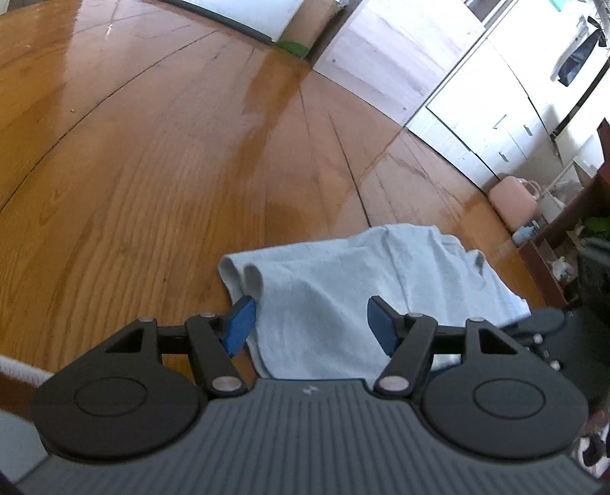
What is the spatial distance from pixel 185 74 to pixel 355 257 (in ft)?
1.21

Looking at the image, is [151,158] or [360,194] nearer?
[151,158]

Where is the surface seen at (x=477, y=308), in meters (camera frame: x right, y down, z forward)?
(0.255, 0.105, 0.363)

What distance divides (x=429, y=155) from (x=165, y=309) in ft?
3.42

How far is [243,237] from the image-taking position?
0.731 feet

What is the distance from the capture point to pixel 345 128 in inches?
22.48

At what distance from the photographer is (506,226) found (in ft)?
3.78

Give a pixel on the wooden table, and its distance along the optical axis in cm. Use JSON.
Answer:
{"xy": [171, 172], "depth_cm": 22.1}

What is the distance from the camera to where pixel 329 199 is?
33.7 cm

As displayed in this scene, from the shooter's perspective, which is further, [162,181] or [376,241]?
[376,241]

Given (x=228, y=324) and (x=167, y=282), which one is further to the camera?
(x=167, y=282)

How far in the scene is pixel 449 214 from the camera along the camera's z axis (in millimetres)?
608

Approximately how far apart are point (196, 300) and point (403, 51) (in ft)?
3.40

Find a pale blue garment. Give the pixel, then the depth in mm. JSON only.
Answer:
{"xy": [343, 289], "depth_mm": 225}

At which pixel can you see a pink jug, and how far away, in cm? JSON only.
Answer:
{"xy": [515, 201], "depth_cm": 111.1}

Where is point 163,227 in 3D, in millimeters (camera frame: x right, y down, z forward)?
(-102, -8, 184)

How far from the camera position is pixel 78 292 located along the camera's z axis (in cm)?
12.1

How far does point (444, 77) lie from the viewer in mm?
874

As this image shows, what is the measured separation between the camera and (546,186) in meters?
1.10

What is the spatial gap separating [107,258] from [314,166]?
0.29m
